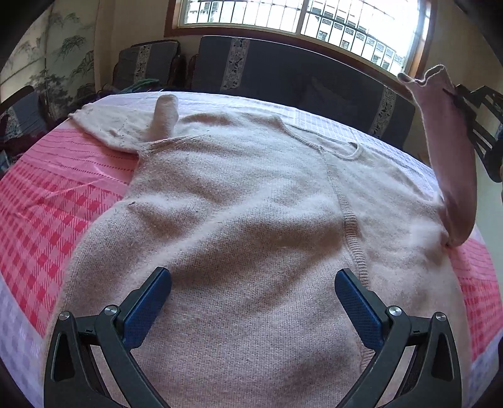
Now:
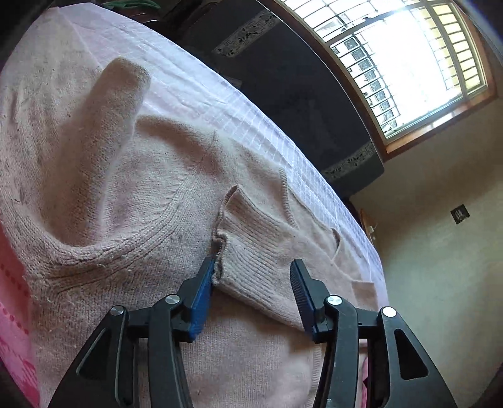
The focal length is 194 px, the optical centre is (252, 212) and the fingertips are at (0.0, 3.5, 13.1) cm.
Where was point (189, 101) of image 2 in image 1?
[205, 109]
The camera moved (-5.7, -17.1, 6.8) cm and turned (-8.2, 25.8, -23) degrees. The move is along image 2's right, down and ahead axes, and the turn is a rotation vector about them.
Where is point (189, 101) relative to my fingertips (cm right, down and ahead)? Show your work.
Same point in image 1: (205, 109)
Lens distortion: too large to triangulate
Depth by eye: about 18.7 cm
Right of the camera: about -7.2 cm
Down from the camera: about -12.7 cm
From the fingertips = (right, down, depth) - fingertips = (-7.2, -12.7, 18.7) - (0.0, 3.5, 13.1) = (-7.2, -16.2, 5.6) cm
Would closing now pinch that exact spot? no
